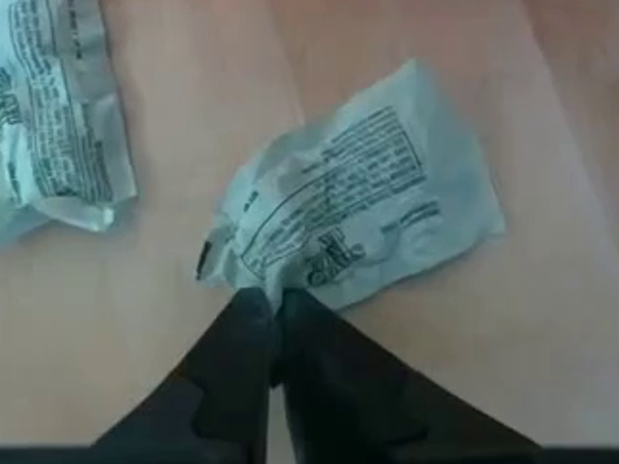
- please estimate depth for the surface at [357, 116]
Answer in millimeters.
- 112 mm
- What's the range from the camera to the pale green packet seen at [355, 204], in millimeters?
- 109 mm
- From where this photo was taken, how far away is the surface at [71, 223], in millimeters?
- 107 mm
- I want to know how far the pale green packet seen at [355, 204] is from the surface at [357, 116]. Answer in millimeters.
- 16 mm
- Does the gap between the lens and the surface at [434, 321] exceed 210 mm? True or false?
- false
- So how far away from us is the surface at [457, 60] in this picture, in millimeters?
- 119 mm
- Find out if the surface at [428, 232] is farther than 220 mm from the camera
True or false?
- false
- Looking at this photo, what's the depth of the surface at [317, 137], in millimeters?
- 111 mm
